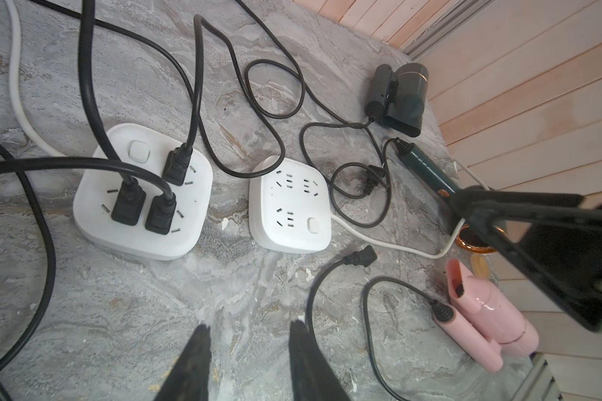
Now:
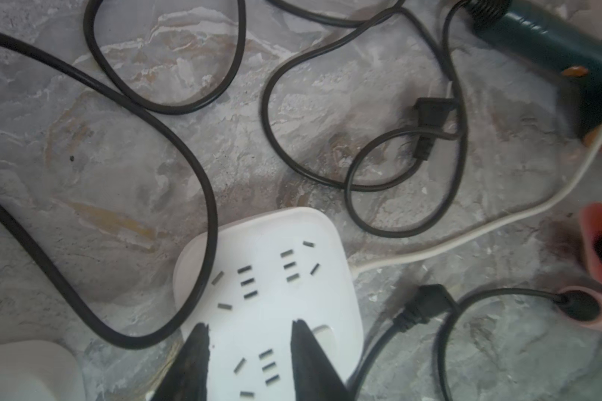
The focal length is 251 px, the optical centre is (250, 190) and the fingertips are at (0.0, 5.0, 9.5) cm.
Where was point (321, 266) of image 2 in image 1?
[318, 195]
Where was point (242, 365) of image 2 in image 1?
[280, 210]
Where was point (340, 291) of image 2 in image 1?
[324, 210]
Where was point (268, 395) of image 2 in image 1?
[287, 229]
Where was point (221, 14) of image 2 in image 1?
[292, 93]
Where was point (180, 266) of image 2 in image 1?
[263, 162]
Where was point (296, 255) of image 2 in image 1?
[309, 184]
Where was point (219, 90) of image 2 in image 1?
[286, 116]
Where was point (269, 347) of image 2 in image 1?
[292, 211]
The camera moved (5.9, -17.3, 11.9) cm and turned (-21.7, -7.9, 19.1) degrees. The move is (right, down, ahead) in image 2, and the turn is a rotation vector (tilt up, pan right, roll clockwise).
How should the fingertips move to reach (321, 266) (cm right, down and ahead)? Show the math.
Same point in image 1: (318, 195)
Lens distortion: small
Without the rotation = (318, 195) rotated by (21.7, 7.9, -19.1) degrees = (345, 62)
Shift in y = 62 - 266 = -204 px
Pixels from centre = 62 - 190 = -128 px
Depth = (focal length × move down - pixels from centre × move ahead) / shift = (251 × (-17.3) - (-128) × 11.9) / (-204) = (-4342.3 - (-1523.2)) / (-204) = -2819.1 / (-204) = 13.8 cm
Right of the camera ≈ 3.9 cm
Down from the camera ≈ 3.9 cm
From the fingertips = (right, down, depth) - fingertips = (3.9, 3.9, 13.8) - (0.0, 5.0, 9.5) = (3.9, -1.1, 4.3) cm
If I closed now, would that point be between the fingertips? no
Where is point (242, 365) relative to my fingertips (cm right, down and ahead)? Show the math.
Same point in image 1: (280, 210)
Lens distortion: small
Without the rotation = (280, 210) rotated by (21.7, 7.9, -19.1) degrees = (307, 95)
Shift in y = 95 - 365 = -270 px
Pixels from centre = 95 - 190 = -95 px
Depth = (focal length × move down - pixels from centre × move ahead) / shift = (251 × (-17.3) - (-95) × 11.9) / (-270) = (-4342.3 - (-1130.5)) / (-270) = -3211.8 / (-270) = 11.9 cm
Right of the camera ≈ -0.4 cm
Down from the camera ≈ 7.8 cm
From the fingertips = (right, down, depth) - fingertips = (-0.4, 7.8, 11.9) - (0.0, 5.0, 9.5) = (-0.4, 2.8, 2.4) cm
If I closed now, would that point be between the fingertips? no
